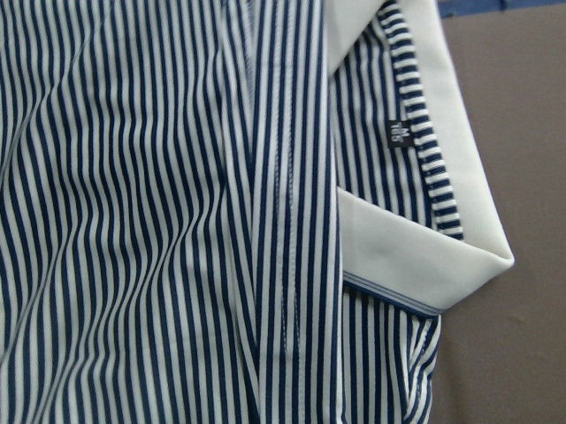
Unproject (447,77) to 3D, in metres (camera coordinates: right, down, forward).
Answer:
(0.085, -0.070, 0.213)

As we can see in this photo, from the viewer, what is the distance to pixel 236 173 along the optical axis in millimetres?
209

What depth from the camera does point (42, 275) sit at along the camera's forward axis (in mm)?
219

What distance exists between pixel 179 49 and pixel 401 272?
0.551 ft

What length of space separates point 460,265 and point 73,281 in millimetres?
196

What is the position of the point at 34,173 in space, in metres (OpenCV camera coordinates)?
(-0.135, -0.020, 0.221)

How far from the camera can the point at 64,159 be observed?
223mm

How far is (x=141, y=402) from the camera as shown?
20.4cm

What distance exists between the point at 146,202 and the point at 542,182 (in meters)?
0.204

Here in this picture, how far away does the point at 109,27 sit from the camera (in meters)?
0.228

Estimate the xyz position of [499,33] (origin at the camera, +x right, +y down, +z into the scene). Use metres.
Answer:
(0.114, -0.095, 0.217)

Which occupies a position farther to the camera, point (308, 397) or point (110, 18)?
point (110, 18)

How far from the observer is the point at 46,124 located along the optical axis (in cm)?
22.2

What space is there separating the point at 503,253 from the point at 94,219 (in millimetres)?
210

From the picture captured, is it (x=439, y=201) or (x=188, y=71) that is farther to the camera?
(x=188, y=71)

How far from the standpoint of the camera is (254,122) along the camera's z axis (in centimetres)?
20.8

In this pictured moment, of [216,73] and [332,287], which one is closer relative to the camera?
[332,287]

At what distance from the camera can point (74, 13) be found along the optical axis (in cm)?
23.3

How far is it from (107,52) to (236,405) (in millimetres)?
199

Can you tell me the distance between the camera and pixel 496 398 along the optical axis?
197 millimetres

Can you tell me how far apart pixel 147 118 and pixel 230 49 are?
2.32 inches
